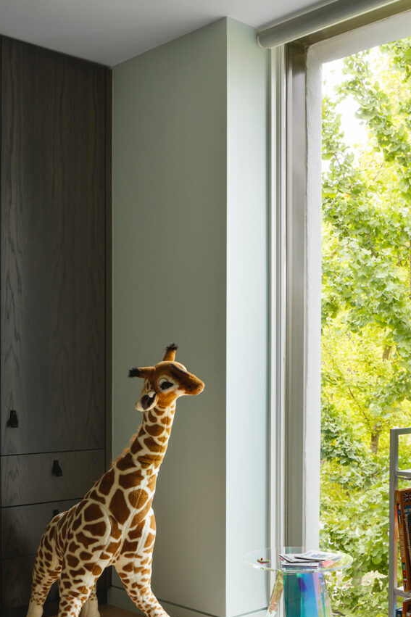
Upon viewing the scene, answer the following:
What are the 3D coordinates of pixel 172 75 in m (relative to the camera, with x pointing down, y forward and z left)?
(-0.99, 3.35, 0.14)

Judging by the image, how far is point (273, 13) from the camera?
10.2 ft

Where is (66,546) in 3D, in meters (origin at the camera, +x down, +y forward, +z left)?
(0.85, 2.70, 0.50)

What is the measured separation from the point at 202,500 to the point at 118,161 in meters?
1.58

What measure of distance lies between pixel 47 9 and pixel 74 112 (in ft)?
1.78

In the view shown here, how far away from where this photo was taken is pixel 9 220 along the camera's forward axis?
325cm

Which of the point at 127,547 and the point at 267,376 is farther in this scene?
the point at 267,376

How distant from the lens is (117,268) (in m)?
3.56

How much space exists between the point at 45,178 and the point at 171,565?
68.8 inches

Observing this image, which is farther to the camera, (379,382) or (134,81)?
(134,81)

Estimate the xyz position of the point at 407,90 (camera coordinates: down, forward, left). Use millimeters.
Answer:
(-806, 2921, -751)

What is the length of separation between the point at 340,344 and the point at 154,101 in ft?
4.38

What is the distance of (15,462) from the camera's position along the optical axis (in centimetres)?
318

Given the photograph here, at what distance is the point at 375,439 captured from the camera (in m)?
2.95

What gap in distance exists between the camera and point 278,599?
2626 mm

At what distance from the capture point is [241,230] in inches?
123

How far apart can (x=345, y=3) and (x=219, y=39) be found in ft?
1.71

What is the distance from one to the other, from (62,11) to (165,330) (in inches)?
52.2

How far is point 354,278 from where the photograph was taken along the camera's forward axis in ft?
10.1

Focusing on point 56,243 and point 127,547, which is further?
point 56,243

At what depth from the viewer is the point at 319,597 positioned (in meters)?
2.55
